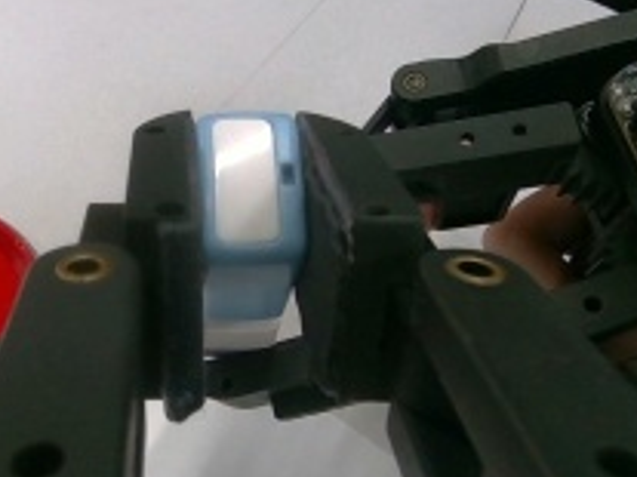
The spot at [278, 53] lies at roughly 314 millimeters from the camera.
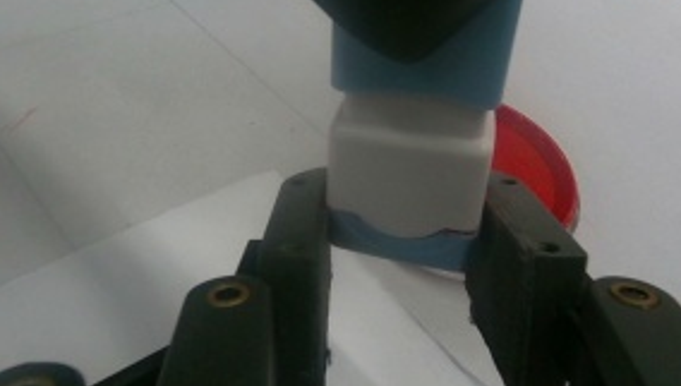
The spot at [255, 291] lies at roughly 68 millimeters from the camera.
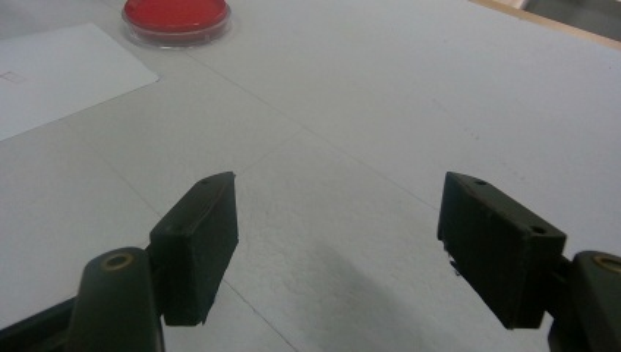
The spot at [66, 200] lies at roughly 142 millimeters from the camera.
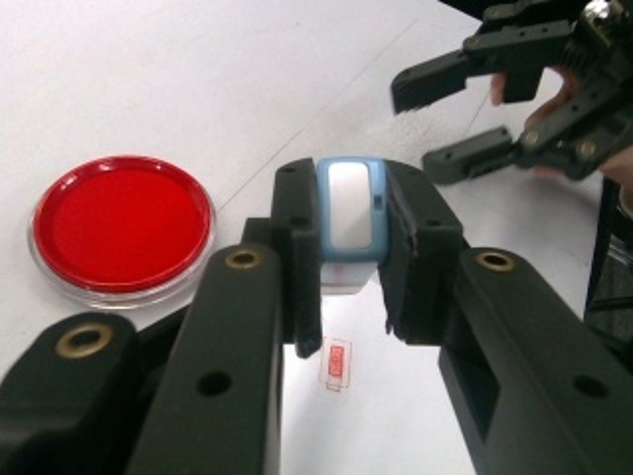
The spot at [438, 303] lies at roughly 90 millimeters from the camera.
